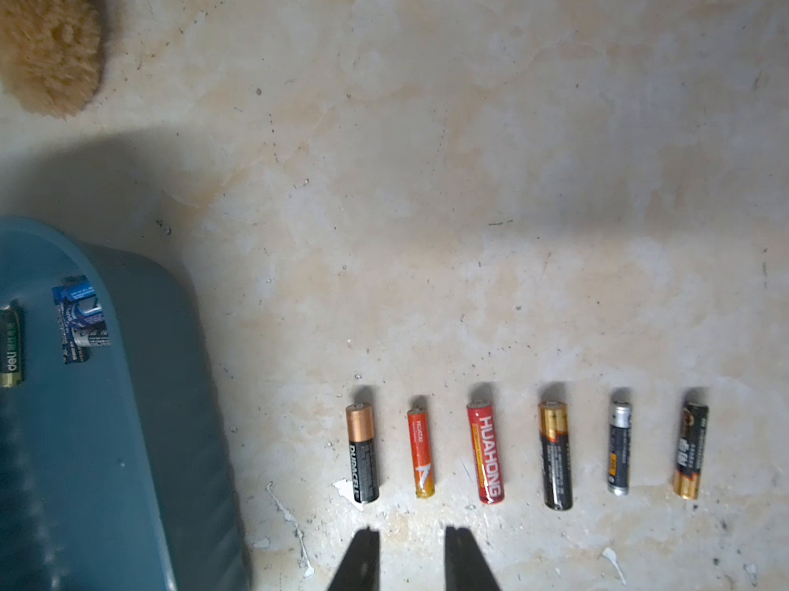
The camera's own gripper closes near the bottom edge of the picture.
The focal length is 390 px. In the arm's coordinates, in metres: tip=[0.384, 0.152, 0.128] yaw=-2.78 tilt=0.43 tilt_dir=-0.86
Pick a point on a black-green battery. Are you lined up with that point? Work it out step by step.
Black-green battery: pixel (8, 317)
Going straight down, the gripper lands at: (436, 420)
Gap right in the image ≈ -0.253 m
Gap up in the image ≈ 0.049 m
Image right, in the arm's axes = (cos(yaw), sin(yaw)) = (cos(-2.78), sin(-2.78)) = (-0.935, -0.354)
Image up, in the arm's axes = (-sin(yaw), cos(yaw)) = (0.354, -0.935)
Move = gap right × image right + gap up × image up = -0.253 × (-0.935, -0.354) + 0.049 × (0.354, -0.935) = (0.254, 0.044) m
Target = tip + move = (0.384, 0.152) + (0.254, 0.044) = (0.638, 0.196) m
Length of the move = √(0.254² + 0.044²) = 0.258 m
Lined up (within 0.02 m)? 0.258 ≥ 0.02, so no
